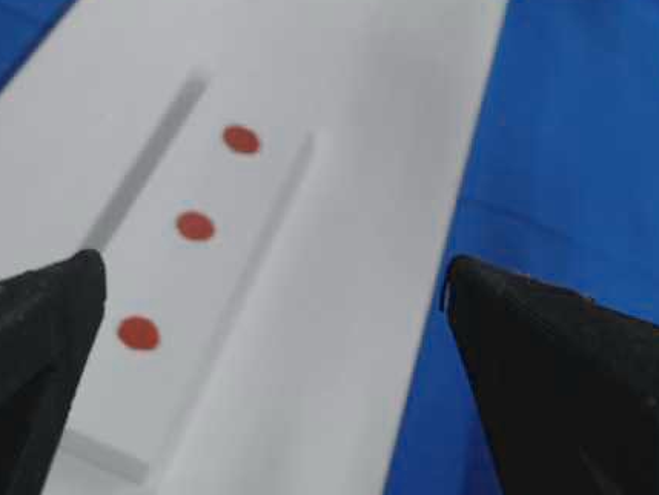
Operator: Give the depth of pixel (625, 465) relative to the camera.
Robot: 3.9 inches
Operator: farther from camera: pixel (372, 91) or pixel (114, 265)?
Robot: pixel (372, 91)
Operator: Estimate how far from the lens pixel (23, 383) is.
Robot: 5.2 inches
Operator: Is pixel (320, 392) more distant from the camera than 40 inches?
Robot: nope
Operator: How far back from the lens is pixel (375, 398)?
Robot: 15.9 inches
